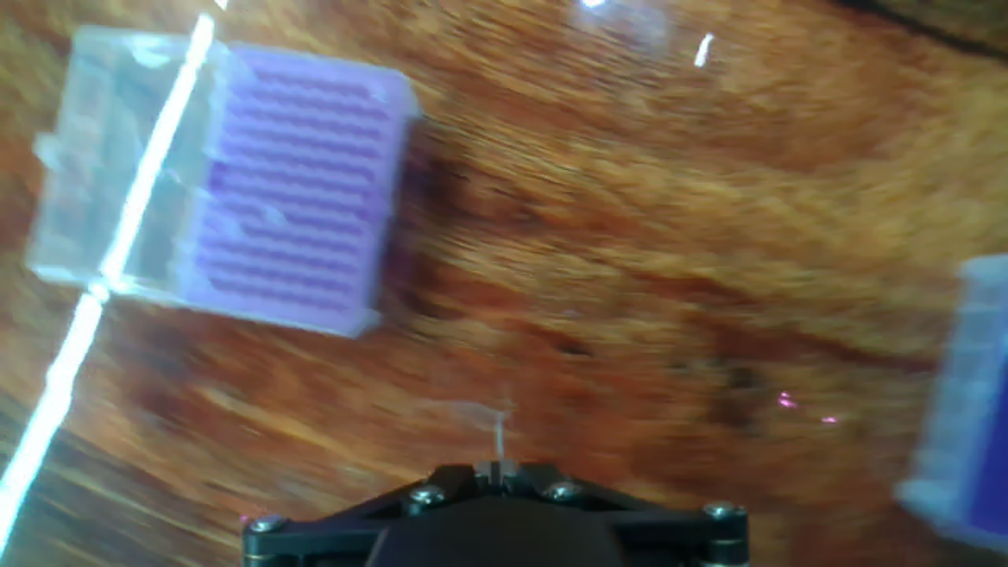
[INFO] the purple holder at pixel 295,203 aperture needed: 8.4 centimeters
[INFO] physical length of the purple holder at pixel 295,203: 12.2 centimeters
